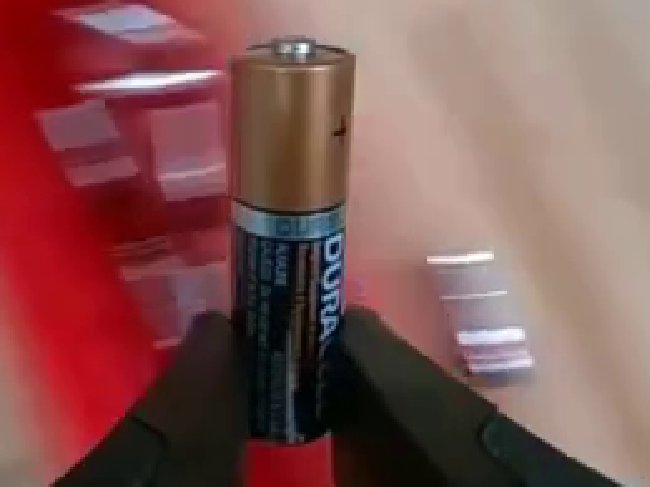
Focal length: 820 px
Identify whichever of the spot at (194, 279) and the copper-and-black battery located at (292, 219) lies farther from the camera.
spot at (194, 279)
For this image, is the spot at (292, 422) less than 2.3 inches away from the camera? Answer yes or no.
no
How far does the camera sit from the spot at (66, 202) in inches?
11.9
In this picture, how far from the camera is the spot at (197, 347) in inches?
3.6
Depth-wise, which is further back, the spot at (380, 453) or the spot at (397, 257)?
spot at (397, 257)
Where along the depth axis is the spot at (568, 81), counting from the camera in inches?
11.7
I need the actual distance from the spot at (66, 202) to the copper-and-black battery located at (292, 219), not the on-screen one. (in inches)
9.2
